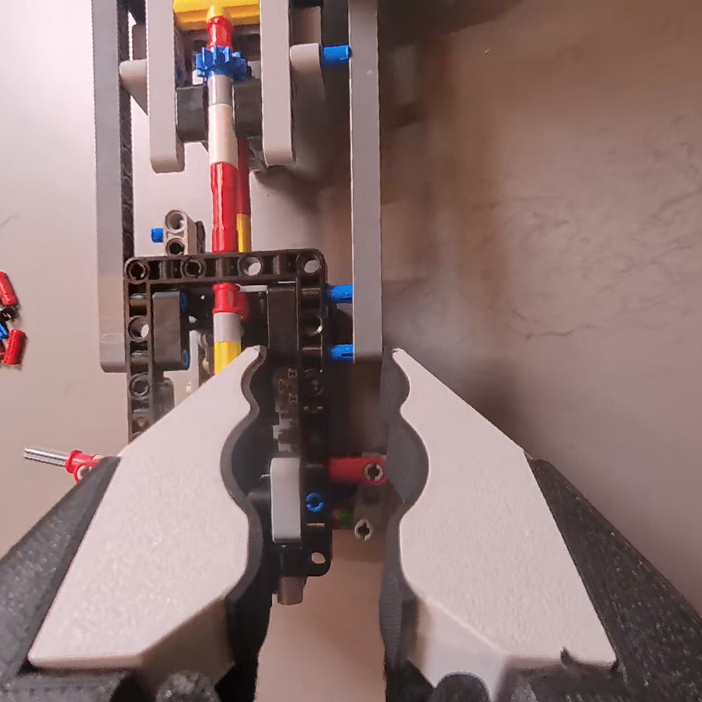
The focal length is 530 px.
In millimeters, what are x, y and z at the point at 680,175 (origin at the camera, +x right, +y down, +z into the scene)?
(95, -49, 166)

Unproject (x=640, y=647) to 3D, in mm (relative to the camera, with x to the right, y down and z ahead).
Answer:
(35, 37, 63)

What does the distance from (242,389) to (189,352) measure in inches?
2.14

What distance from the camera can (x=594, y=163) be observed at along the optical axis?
0.172 m

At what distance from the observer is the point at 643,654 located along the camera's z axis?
0.205 feet

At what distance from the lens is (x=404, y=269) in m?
0.185

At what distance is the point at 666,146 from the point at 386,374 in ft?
0.372

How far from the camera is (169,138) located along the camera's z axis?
0.498ft

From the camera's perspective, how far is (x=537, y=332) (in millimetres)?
174

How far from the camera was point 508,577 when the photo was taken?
0.235 feet

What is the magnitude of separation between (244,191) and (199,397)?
0.238ft

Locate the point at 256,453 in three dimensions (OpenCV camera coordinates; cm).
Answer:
(-1.9, 2.1, 10.4)

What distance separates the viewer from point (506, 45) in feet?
0.587

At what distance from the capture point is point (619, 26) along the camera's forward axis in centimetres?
17.1

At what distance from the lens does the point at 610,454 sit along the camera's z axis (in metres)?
0.168
